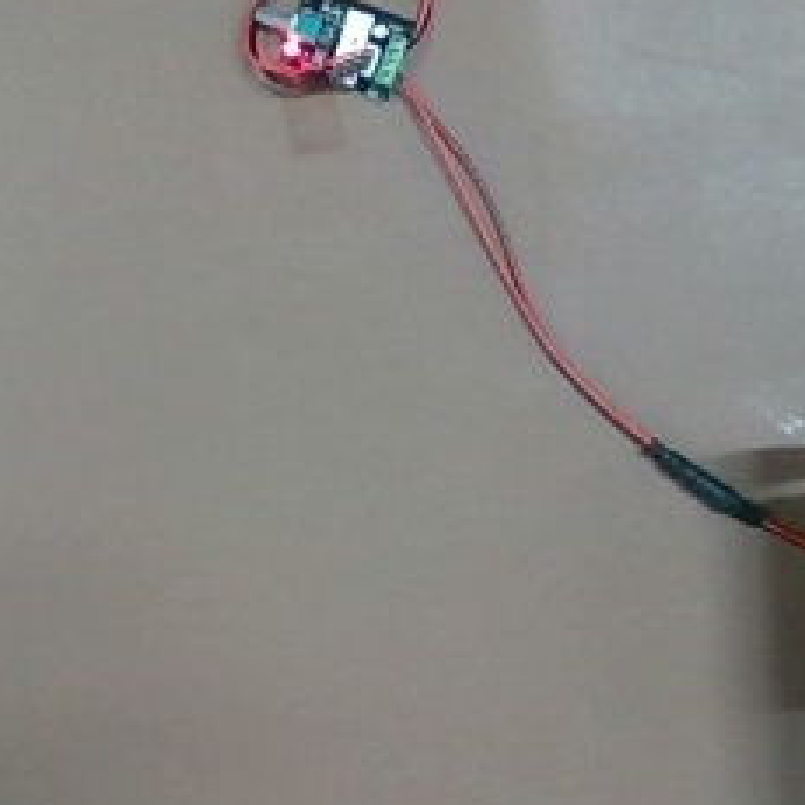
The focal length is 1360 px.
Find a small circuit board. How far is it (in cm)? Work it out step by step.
Pixel: (341, 40)
Edge pixels: (280, 22), (400, 62)
Size in the image = √((400 − 280)² + (62 − 22)²) = 126 px
Real size ≈ 5.2 cm
Depth = focal length × real size ÷ size in the image = 1360 × 5.2 ÷ 126 = 56.1 cm
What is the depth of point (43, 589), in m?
0.60
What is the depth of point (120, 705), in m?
0.61
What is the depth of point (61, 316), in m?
0.59
